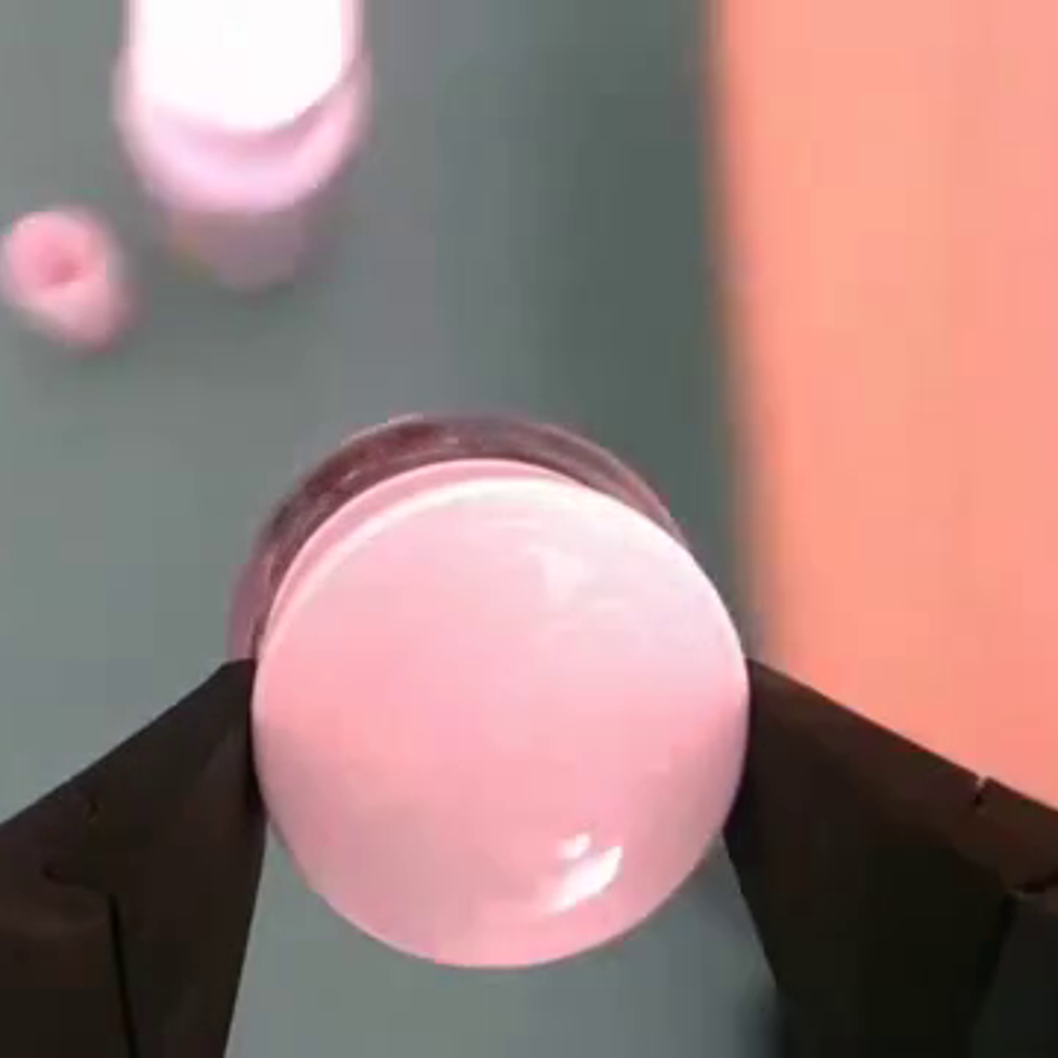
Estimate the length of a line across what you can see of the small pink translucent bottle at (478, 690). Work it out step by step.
Physical span ≈ 4.6 cm
Endpoints: (253, 734), (735, 640)
Apparent span = √((735 − 253)² + (734 − 640)²) = 491 px
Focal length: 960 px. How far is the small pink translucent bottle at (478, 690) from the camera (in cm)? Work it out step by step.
Depth = focal length × physical span / apparent span = 960 × 4.6 / 491 = 9.0 cm
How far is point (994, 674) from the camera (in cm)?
25.3
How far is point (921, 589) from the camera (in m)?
0.250
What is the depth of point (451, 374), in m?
0.376
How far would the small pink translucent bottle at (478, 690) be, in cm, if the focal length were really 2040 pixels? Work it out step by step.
Depth = focal length × physical span / apparent span = 2040 × 4.6 / 491 = 19.1 cm
